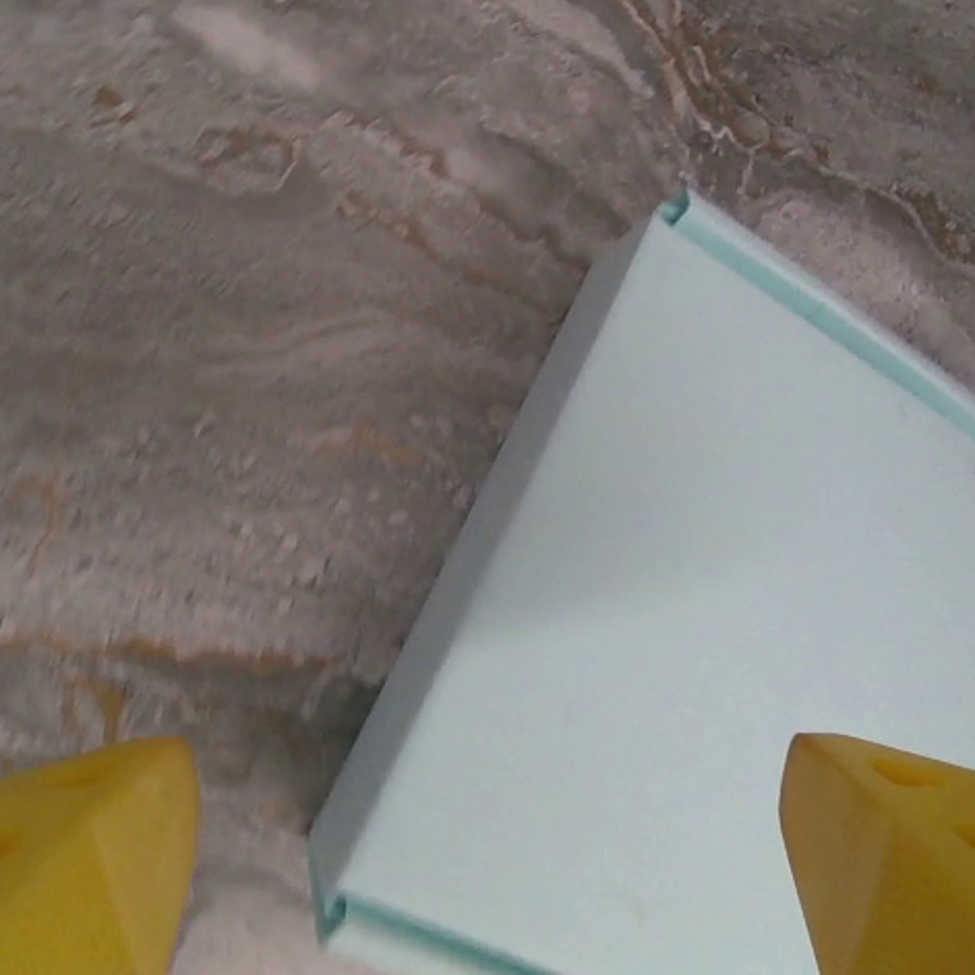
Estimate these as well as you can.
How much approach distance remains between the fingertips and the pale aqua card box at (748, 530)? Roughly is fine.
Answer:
8 cm forward.
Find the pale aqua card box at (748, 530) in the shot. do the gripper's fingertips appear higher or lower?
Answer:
In the shot, the gripper's fingertips appear lower than the pale aqua card box at (748, 530).
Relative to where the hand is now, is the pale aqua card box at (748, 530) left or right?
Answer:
I'm going with right.
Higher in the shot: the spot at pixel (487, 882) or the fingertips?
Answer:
In the shot, the fingertips appear higher than the spot at pixel (487, 882).
